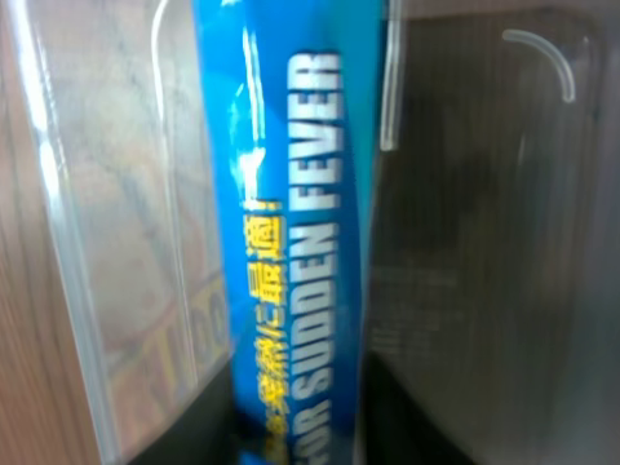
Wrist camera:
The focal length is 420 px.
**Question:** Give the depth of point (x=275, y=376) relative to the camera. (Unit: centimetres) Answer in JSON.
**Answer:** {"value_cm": 6.8}

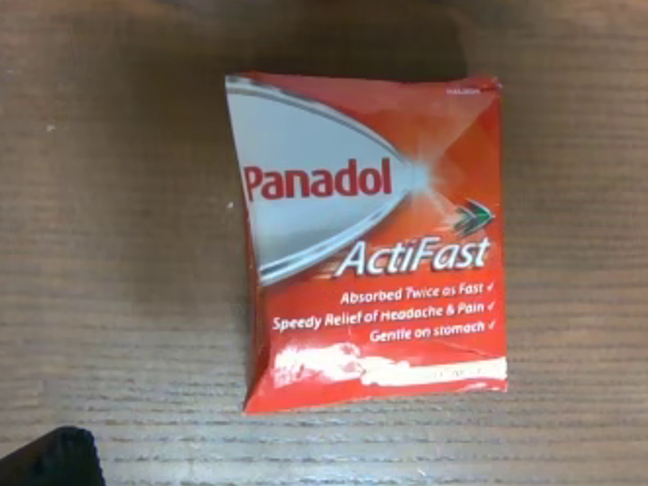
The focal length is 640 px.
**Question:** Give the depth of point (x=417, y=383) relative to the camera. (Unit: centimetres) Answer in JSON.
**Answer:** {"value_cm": 15.9}

